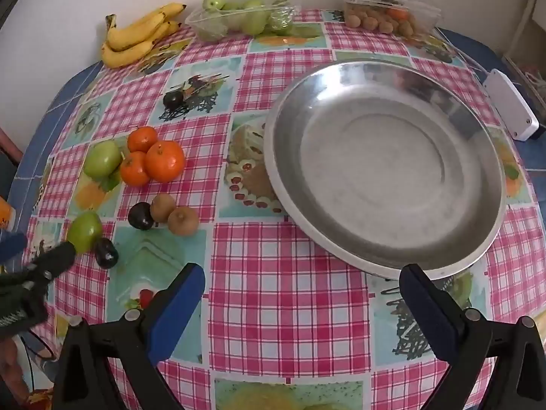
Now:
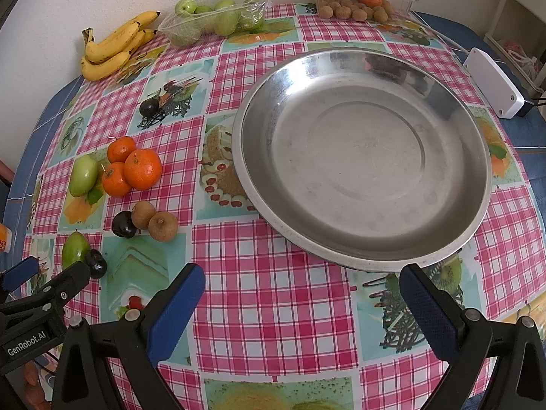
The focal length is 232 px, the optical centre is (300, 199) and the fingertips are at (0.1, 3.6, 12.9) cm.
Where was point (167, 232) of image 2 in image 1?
[187, 227]
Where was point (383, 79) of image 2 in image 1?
[409, 95]
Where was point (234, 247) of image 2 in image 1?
[257, 247]
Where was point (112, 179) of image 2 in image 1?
[131, 168]
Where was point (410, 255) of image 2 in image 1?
[425, 266]
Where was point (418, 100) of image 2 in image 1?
[441, 117]
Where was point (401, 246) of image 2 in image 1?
[418, 257]
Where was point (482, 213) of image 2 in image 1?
[495, 231]
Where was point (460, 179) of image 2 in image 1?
[476, 197]
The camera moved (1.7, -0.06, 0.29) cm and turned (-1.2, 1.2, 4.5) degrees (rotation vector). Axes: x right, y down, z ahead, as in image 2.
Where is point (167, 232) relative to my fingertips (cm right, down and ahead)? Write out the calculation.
In image 1: (187, 227)
Lens distortion: too large to triangulate
Depth by eye ≈ 15.9 cm
Right of the camera ≈ -10.4 cm
Down from the camera ≈ 2.6 cm
From the fingertips = (right, down, depth) − fingertips = (-10.4, 2.6, 15.9) − (0.1, 3.6, 12.9) = (-10.5, -1.0, 3.0) cm
Would the fingertips close on that exact spot? no
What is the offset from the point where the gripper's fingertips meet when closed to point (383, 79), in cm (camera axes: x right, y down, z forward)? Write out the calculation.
In image 1: (409, 95)
Lens distortion: too large to triangulate
Depth by eye ≈ 22.0 cm
Right of the camera ≈ 9.1 cm
Down from the camera ≈ -13.1 cm
From the fingertips = (right, down, depth) − fingertips = (9.1, -13.1, 22.0) − (0.1, 3.6, 12.9) = (9.0, -16.7, 9.1) cm
Would the fingertips close on that exact spot? no
